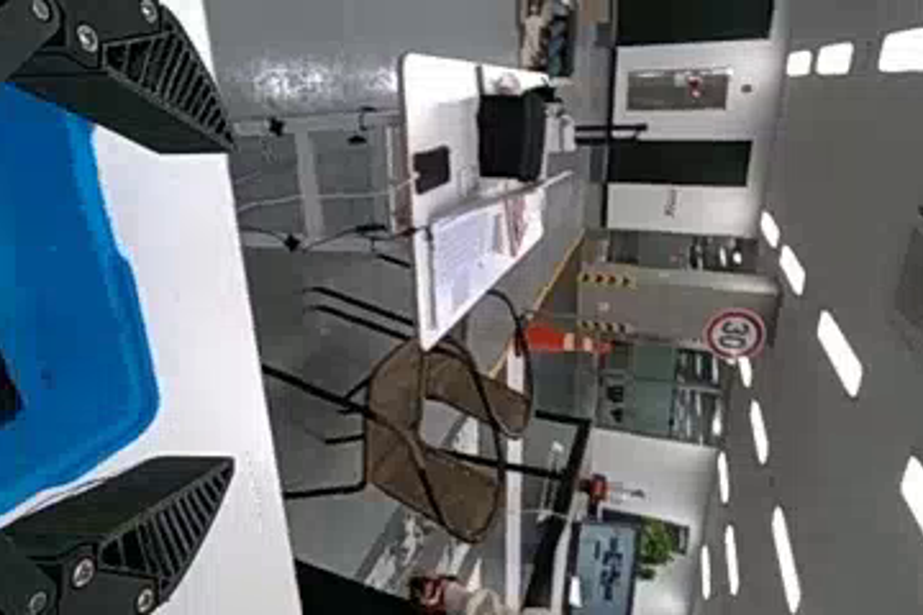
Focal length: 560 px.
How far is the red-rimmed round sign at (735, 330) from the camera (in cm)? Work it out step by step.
Actual size ~ 42.3 cm
Edge pixels: (735, 308), (735, 357)
Size in the image = 357 - 308 = 49 px
Depth = focal length * actual size / size in the image = 560 * 42.3 / 49 = 483.4 cm
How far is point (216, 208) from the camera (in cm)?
52.9
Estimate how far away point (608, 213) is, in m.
9.850
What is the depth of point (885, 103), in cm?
439.0
